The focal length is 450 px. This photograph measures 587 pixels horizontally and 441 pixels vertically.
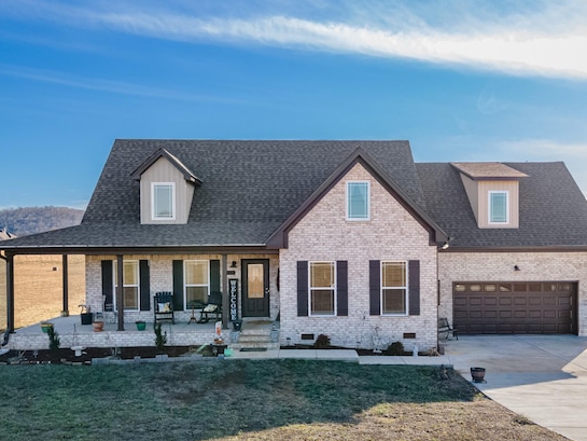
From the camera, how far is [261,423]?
29.7 feet

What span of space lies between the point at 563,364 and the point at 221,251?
11.6 meters

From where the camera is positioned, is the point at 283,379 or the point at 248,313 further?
the point at 248,313

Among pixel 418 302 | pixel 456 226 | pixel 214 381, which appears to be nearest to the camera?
pixel 214 381

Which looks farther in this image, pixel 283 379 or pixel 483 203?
pixel 483 203

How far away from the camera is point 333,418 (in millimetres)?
9254

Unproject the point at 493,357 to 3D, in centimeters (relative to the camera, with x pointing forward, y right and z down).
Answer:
(1418, 650, 444)

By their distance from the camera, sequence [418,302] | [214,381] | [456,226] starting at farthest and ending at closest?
[456,226] > [418,302] > [214,381]

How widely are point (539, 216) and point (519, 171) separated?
2.58m

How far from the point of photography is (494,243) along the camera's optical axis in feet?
57.3

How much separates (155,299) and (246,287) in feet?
11.4

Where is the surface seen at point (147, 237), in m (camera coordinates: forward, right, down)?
(16.49, -5.29, 0.63)

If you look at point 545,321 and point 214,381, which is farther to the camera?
point 545,321

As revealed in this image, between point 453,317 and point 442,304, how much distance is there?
76cm

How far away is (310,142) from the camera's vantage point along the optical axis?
2145 centimetres

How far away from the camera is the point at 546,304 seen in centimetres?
1766

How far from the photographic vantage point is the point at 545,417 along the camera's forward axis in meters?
9.24

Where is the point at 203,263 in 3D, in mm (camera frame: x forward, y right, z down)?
(17878, -3561, 1709)

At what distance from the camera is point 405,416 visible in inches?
369

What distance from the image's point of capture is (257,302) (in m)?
17.8

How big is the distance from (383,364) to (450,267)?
615 centimetres

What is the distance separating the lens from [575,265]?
1747 cm

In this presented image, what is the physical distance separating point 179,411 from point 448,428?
5.67 m
